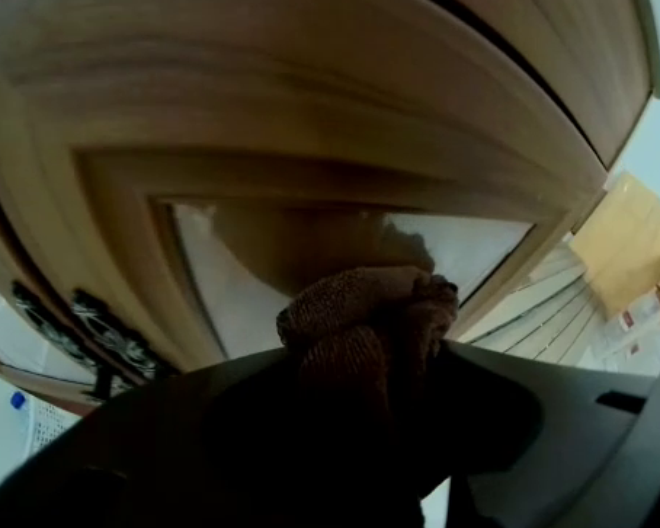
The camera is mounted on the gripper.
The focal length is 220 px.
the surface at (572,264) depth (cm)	107.4
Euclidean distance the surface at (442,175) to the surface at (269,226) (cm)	7.7
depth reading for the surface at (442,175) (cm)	8.0
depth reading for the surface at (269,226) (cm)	9.3
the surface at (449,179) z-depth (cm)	8.2
